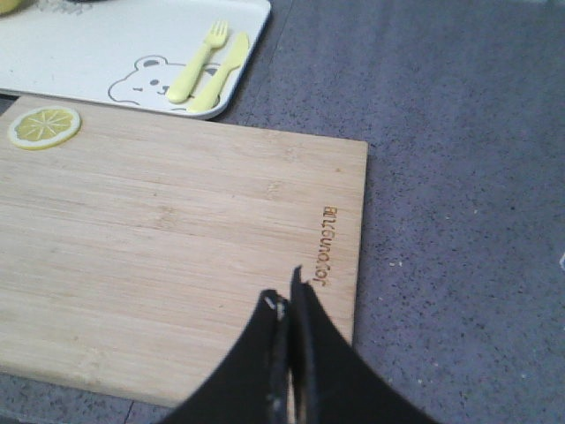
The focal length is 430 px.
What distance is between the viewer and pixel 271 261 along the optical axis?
0.964 feet

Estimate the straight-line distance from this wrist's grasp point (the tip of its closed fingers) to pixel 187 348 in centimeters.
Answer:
15.6

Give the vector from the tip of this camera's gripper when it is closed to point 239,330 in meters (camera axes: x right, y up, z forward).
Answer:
(-0.027, -0.045, 0.143)

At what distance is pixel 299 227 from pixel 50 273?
0.552 ft

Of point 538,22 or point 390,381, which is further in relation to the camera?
point 538,22

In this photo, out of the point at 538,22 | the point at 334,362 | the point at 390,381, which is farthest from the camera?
the point at 538,22

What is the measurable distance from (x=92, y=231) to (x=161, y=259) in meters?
0.057

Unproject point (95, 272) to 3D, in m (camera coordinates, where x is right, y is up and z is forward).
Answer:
(-0.120, -0.046, 0.286)

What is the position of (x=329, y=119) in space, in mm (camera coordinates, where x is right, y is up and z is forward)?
(50, 81, 431)

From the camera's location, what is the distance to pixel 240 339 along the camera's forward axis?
8.7 centimetres

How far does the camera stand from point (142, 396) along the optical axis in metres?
0.238

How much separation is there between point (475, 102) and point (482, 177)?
118 millimetres

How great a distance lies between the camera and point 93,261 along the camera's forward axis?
29.1 centimetres

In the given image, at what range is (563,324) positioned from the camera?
286 millimetres

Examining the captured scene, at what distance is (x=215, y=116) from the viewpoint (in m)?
0.428

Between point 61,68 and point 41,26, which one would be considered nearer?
point 61,68

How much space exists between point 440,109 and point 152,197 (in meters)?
0.300

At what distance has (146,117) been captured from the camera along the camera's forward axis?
39.7 centimetres

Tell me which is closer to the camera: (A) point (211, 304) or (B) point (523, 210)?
(A) point (211, 304)

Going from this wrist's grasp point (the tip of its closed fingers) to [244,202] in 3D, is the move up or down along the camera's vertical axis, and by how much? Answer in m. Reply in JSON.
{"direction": "up", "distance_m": 0.031}

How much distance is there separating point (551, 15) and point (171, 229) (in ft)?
1.996

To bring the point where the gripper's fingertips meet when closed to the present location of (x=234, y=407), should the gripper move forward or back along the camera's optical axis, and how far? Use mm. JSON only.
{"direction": "back", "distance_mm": 52}

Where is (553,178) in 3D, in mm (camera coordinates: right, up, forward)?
(238, 20, 381)

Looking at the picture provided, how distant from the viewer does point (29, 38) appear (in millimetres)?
515

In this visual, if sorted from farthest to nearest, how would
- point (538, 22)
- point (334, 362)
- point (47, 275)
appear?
point (538, 22) → point (47, 275) → point (334, 362)

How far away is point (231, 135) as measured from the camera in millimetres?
383

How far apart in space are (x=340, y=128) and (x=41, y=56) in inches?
13.52
